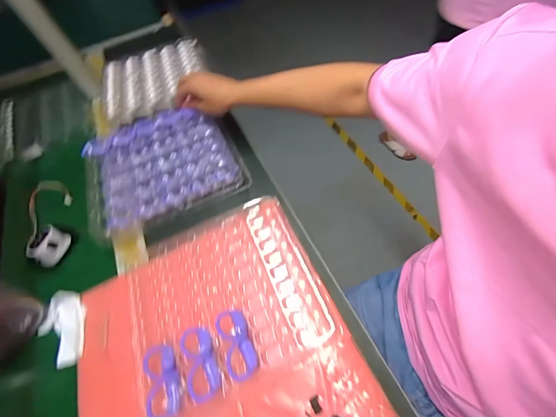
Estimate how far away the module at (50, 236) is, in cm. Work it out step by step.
Opposite edges: (54, 180), (48, 268)
Real size: about 16.0 cm
Apparent size = sqrt((54 - 48)^2 + (268 - 180)^2) = 88 px
Focal length: about 310 px
Depth = focal length * real size / apparent size = 310 * 16.0 / 88 = 56.4 cm
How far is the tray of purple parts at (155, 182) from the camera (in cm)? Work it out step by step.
Opposite edges: (89, 219), (242, 161)
Real size: about 31.4 cm
Apparent size = sqrt((242 - 89)^2 + (219 - 161)^2) = 164 px
Depth = focal length * real size / apparent size = 310 * 31.4 / 164 = 59.4 cm
